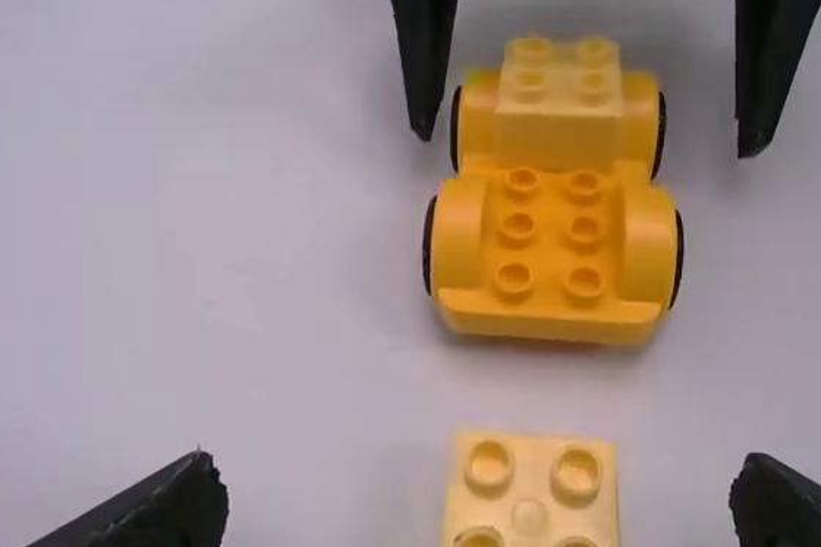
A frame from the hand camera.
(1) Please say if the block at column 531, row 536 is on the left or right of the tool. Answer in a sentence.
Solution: To grasp the block at column 531, row 536, the jaws have to slide right.
